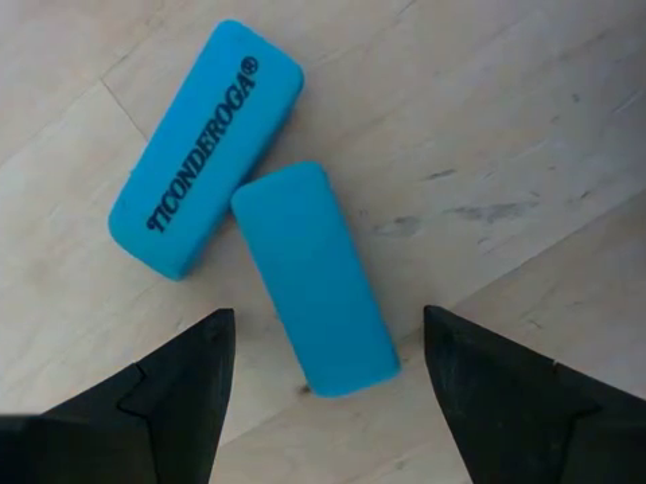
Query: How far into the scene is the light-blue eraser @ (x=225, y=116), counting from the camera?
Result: 0.087 metres
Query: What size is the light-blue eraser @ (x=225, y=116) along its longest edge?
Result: 0.052 metres
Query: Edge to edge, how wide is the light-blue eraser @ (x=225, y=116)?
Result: 0.020 metres
